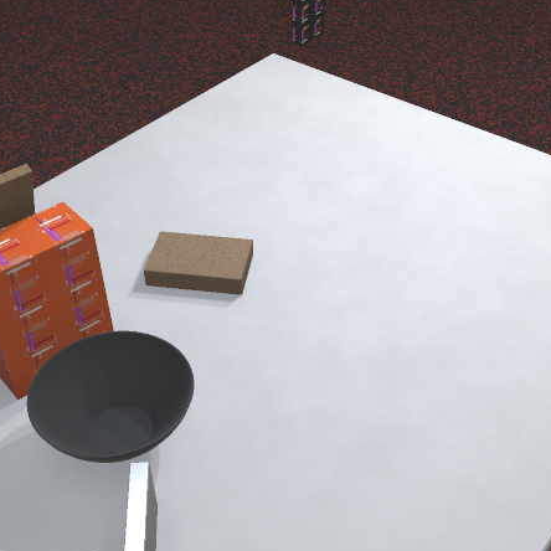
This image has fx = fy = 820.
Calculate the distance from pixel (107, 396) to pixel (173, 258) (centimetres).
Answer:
around 19.6 centimeters
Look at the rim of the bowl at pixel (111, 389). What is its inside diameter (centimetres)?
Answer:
around 14.1 centimeters
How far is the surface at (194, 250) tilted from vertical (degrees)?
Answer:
around 90 deg
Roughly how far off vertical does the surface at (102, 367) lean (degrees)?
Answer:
around 36 deg
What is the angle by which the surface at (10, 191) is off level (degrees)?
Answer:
around 72 deg
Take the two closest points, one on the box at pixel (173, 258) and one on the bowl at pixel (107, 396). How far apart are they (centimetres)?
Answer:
around 13.7 centimeters
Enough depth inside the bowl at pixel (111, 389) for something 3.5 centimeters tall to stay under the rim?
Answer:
yes
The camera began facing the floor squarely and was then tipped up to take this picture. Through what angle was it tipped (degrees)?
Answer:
around 49 deg
